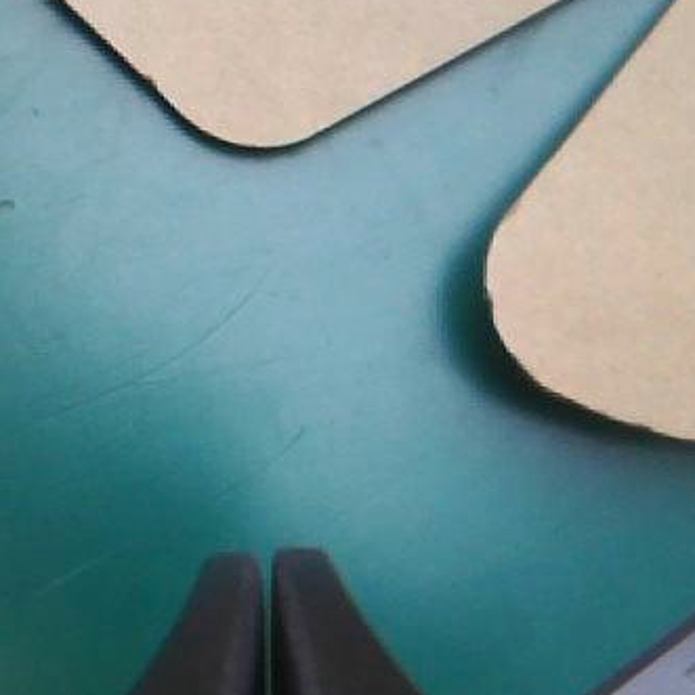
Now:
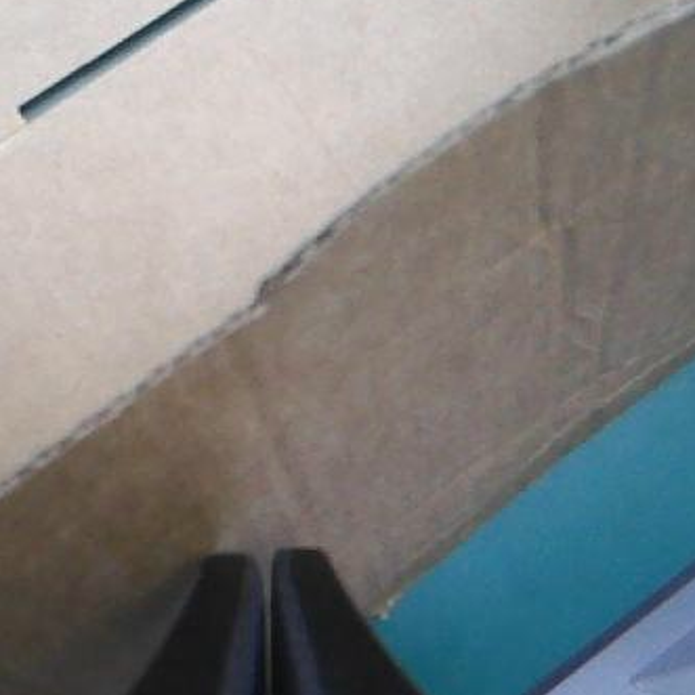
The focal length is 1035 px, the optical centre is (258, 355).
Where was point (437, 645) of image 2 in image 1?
[496, 642]
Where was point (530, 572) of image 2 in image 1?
[591, 567]
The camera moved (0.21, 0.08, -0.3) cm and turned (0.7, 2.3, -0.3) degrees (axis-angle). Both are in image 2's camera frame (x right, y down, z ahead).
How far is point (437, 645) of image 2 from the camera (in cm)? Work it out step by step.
Same point in image 1: (496, 642)
Lens distortion: small
With the camera's turn undone = (496, 642) rotated by (-0.7, -2.3, 0.3) degrees = (452, 654)
Disparity in x = 452 - 437 = 15 px
Pixels from centre = 452 - 258 = 194 px
Depth = (focal length * move right - pixels from centre * move ahead) / disparity = (1035 * 0.21 - 194 * (-0.3)) / 15 = (217.35 - (-58.2)) / 15 = 275.55 / 15 = 18.4 cm
